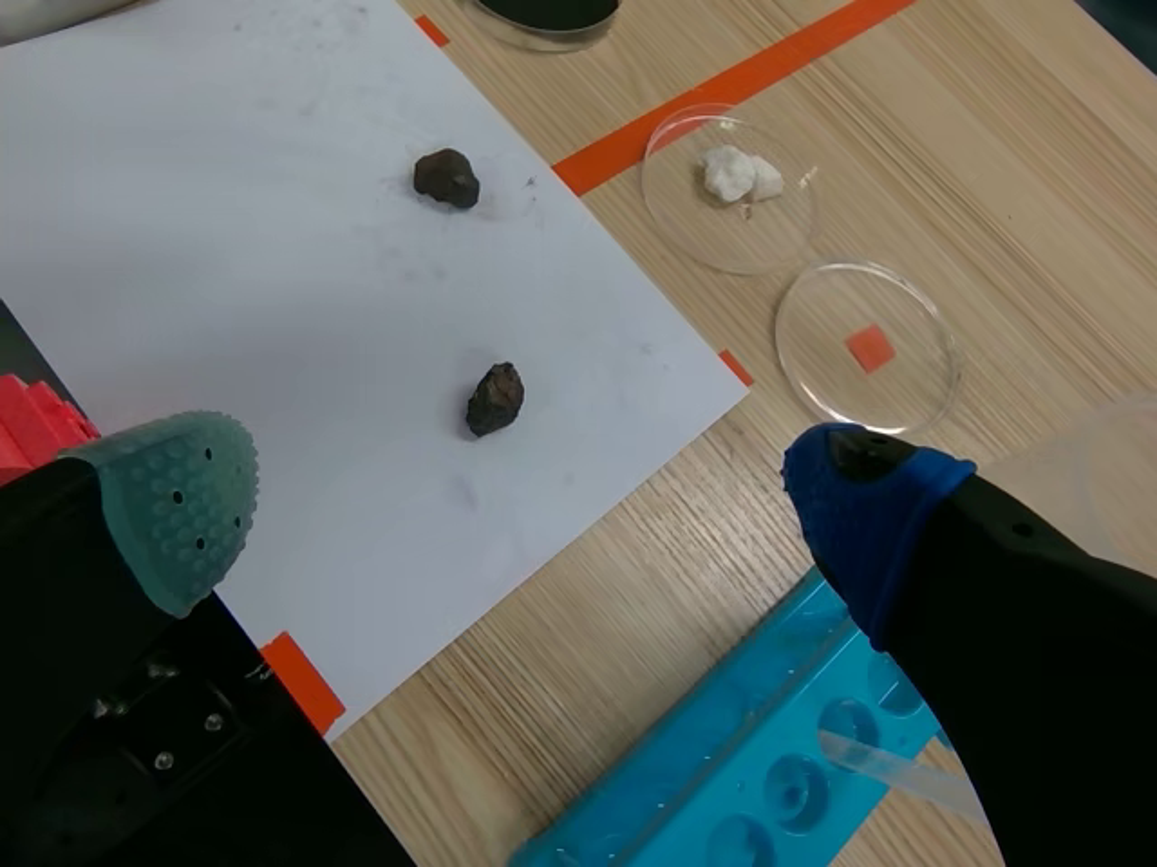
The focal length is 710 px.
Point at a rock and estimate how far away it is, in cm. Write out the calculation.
Position in the image: (496, 401)
Edge pixels: (477, 436), (514, 370)
Span in pixels = √((514 − 477)² + (436 − 370)²) = 76 px
Actual span ≈ 2.9 cm
Distance from the camera = focal length × actual span / span in pixels = 710 × 2.9 / 76 = 27.1 cm
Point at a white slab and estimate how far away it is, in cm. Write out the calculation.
Position in the image: (219, 242)
Edge pixels: (129, 426), (498, 118)
Span in pixels = √((498 − 129)² + (426 − 118)²) = 481 px
Actual span ≈ 20.6 cm
Distance from the camera = focal length × actual span / span in pixels = 710 × 20.6 / 481 = 30.4 cm
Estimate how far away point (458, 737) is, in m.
0.24
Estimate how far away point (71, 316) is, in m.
0.26
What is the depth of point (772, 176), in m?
0.34
